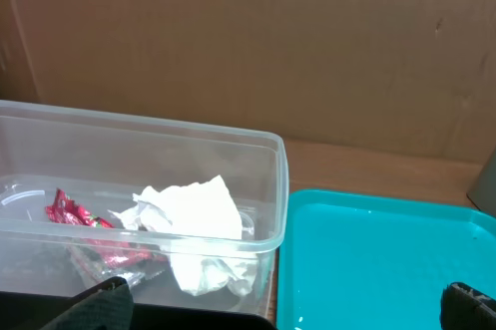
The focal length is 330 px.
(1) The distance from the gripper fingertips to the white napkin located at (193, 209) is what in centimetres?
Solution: about 23.2 cm
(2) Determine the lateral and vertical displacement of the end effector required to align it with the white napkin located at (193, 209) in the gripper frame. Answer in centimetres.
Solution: left 9.1 cm, down 8.9 cm
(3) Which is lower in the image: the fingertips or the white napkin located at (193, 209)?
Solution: the fingertips
